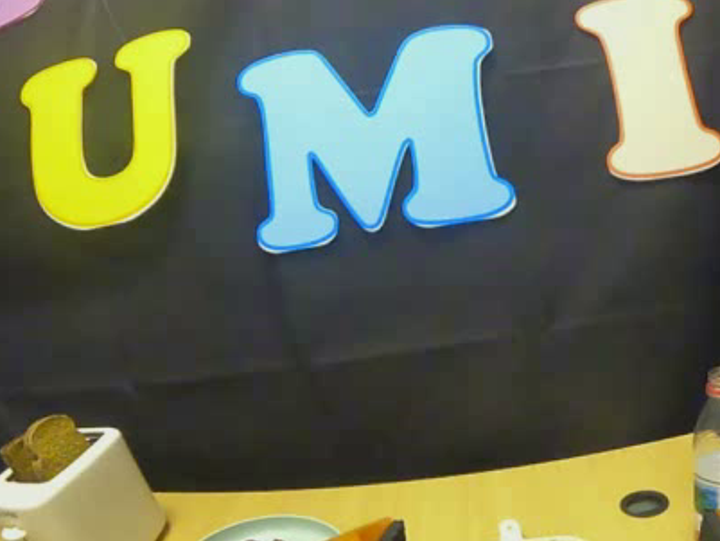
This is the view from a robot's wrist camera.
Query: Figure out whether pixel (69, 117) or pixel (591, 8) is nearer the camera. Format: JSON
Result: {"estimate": "pixel (591, 8)"}
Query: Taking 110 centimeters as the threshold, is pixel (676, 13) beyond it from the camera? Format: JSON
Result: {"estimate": false}
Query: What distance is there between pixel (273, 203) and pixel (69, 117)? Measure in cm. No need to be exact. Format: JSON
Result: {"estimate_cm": 41}
